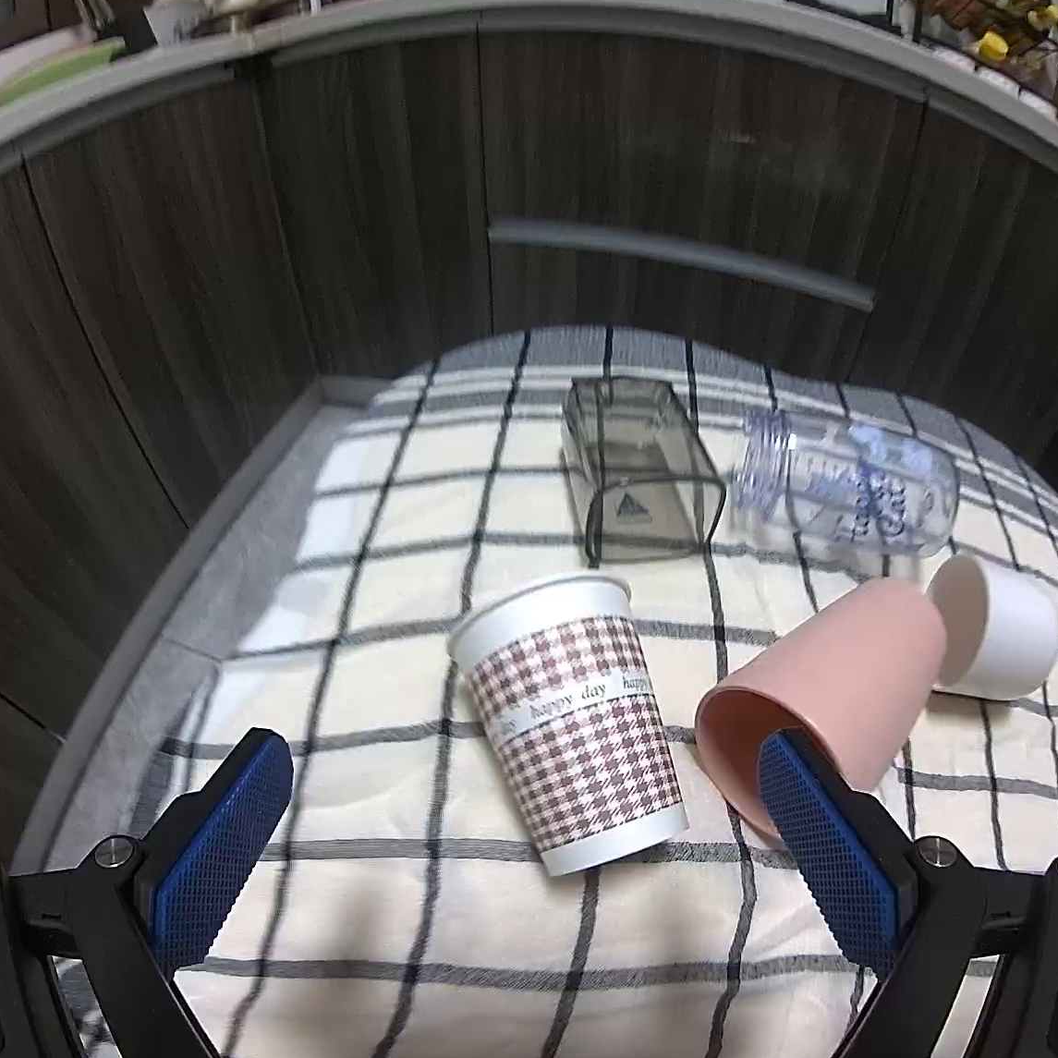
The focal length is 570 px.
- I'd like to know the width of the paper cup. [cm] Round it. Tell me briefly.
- 6cm or so.
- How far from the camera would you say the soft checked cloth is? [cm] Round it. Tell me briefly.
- Close to 17cm.
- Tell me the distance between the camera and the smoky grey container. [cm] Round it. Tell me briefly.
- 24cm or so.
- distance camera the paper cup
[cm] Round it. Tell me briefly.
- The paper cup sits about 17cm away.
